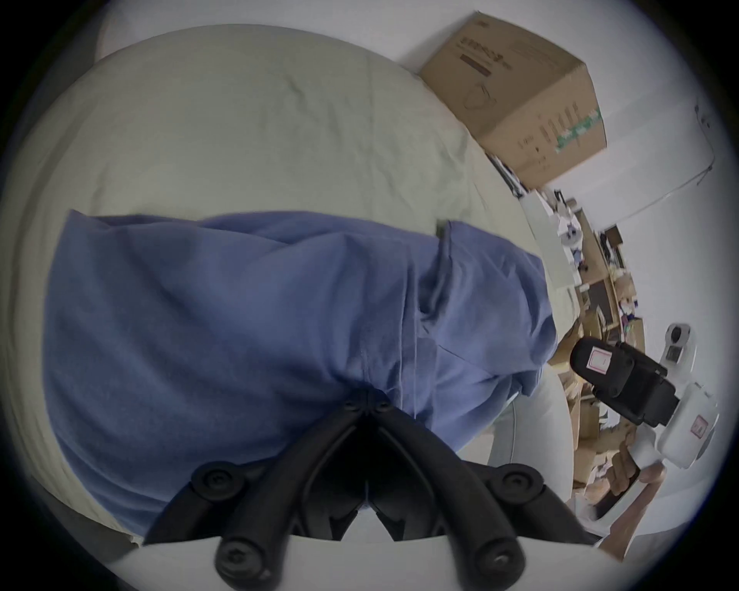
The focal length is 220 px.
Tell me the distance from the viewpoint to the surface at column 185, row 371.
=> Approximately 80 millimetres.
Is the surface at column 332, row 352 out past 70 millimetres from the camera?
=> Yes.
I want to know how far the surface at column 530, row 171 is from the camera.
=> Approximately 631 millimetres.
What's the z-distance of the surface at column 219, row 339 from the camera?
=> Approximately 91 millimetres.
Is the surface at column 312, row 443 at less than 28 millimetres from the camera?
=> No.
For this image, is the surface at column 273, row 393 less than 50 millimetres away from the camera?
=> No.
